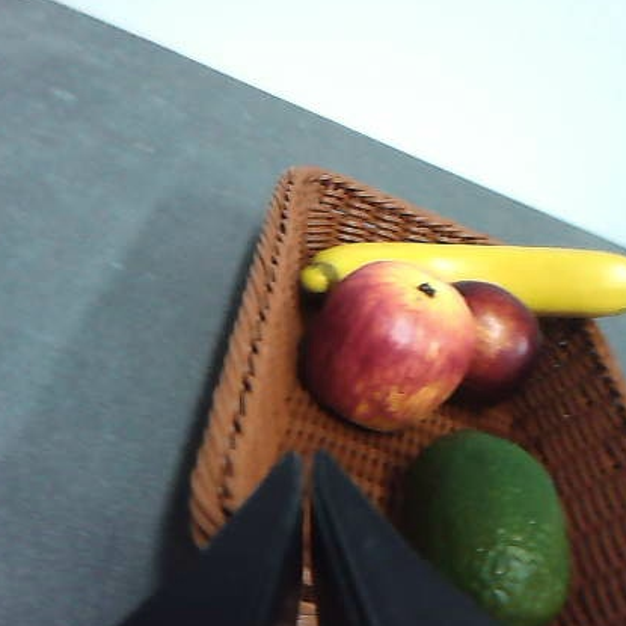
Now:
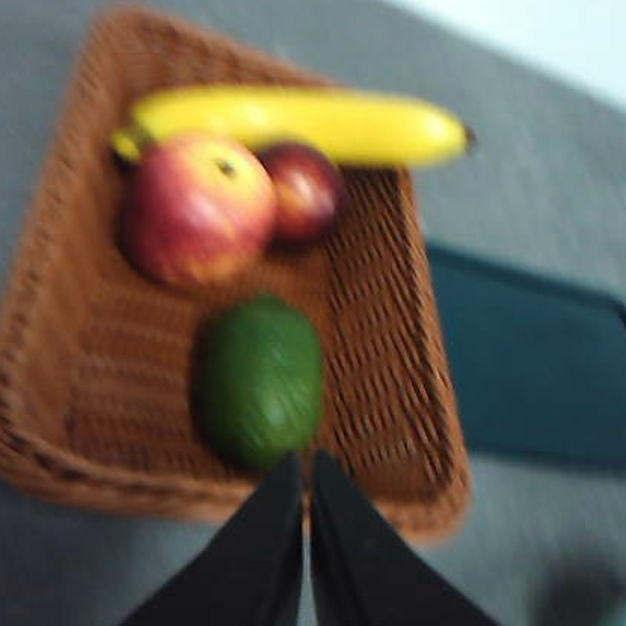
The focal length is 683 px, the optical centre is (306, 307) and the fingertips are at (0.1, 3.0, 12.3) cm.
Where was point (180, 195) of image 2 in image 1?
[383, 313]
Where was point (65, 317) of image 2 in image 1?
[270, 431]
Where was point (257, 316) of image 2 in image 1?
[477, 441]
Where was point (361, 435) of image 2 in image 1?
out of view
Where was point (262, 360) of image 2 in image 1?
[494, 491]
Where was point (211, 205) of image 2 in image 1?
[415, 325]
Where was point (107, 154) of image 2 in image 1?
[297, 290]
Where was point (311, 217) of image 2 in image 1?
[507, 356]
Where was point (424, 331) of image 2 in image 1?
out of view
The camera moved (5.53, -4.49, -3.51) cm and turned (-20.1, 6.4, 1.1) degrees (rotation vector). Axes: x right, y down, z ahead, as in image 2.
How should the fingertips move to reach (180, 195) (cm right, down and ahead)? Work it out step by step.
In image 1: (383, 313)
Lens distortion: small
Without the rotation = (383, 313) rotated by (20.1, -6.4, -1.1) degrees = (306, 64)
Parallax in y = 64 - 195 = -131 px
Pixels from centre = 64 - 307 = -243 px
Depth = (focal length * move down - pixels from centre * move ahead) / parallax = (683 * (-4.49) - (-243) * (-3.51)) / (-131) = (-3066.67 - 852.93) / (-131) = -3919.6 / (-131) = 29.9 cm
Right of the camera = (x - centre x) * depth / focal length = (180 - 306) * 29.9 / 683 = -5.5 cm
Down from the camera = (y - centre y) * depth / focal length = (195 - 307) * 29.9 / 683 = -4.9 cm
From the fingertips = (right, down, depth) - fingertips = (-5.5, -4.9, 29.9) - (0.1, 3.0, 12.3) = (-5.6, -7.9, 17.6) cm
Between the fingers? no
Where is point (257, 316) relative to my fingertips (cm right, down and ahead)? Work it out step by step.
In image 1: (477, 441)
Lens distortion: small
Without the rotation = (477, 441) rotated by (20.1, -6.4, -1.1) degrees = (397, 196)
Parallax in x = 397 - 257 = 140 px
Pixels from centre = 397 - 306 = 91 px
Depth = (focal length * move right - pixels from centre * move ahead) / parallax = (683 * 5.53 - 91 * (-3.51)) / 140 = (3776.99 - (-319.41)) / 140 = 4096.4 / 140 = 29.3 cm
Right of the camera = (x - centre x) * depth / focal length = (257 - 306) * 29.3 / 683 = -2.1 cm
Down from the camera = (y - centre y) * depth / focal length = (316 - 307) * 29.3 / 683 = 0.4 cm
From the fingertips = (right, down, depth) - fingertips = (-2.1, 0.4, 29.3) - (0.1, 3.0, 12.3) = (-2.2, -2.6, 17.0) cm
Between the fingers? no
